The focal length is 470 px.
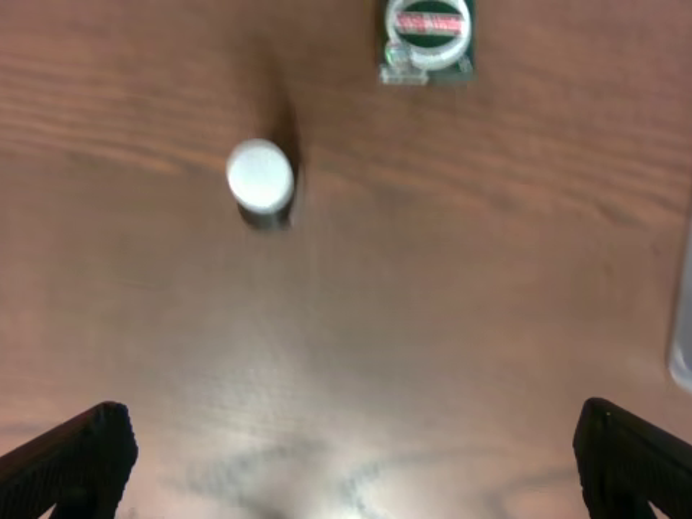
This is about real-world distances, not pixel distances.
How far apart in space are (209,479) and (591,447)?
30.9 cm

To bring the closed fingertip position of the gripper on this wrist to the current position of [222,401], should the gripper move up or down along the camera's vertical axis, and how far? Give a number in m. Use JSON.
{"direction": "down", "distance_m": 0.067}

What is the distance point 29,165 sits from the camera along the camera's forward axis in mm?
318

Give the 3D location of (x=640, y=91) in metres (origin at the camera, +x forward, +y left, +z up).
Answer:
(0.346, -0.219, 0.125)

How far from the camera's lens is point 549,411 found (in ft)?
1.144

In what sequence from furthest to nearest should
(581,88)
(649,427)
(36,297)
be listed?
(581,88)
(36,297)
(649,427)

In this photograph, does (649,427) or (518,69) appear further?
(518,69)

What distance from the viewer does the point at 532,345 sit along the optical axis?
1.136 ft

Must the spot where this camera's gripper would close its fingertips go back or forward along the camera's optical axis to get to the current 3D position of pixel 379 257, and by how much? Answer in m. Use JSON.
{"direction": "forward", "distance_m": 0.241}

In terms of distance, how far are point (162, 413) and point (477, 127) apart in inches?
11.98

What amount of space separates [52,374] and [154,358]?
7.2 cm

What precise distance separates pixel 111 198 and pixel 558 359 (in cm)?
34.2

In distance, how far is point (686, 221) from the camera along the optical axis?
0.351m

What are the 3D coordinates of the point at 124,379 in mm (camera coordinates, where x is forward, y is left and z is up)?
(327, 156, -85)

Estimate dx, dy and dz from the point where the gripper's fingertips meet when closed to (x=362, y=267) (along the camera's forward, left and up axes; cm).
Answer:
(24.1, -1.3, 2.8)

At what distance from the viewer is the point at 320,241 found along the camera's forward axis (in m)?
0.333

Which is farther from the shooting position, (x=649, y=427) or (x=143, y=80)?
(x=143, y=80)

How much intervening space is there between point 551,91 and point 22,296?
40.3 cm

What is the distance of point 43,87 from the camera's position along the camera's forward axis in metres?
0.317

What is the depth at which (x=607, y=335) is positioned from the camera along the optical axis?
35.0cm

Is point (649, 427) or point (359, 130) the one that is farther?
point (359, 130)

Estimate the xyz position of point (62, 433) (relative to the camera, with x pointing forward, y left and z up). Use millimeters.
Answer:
(76, 47, -29)

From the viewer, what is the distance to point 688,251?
13.83 inches

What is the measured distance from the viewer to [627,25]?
1.127 ft

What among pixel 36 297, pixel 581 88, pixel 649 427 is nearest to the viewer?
pixel 649 427

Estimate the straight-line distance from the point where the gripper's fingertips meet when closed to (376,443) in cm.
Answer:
26.6

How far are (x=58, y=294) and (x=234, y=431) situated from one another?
0.156m
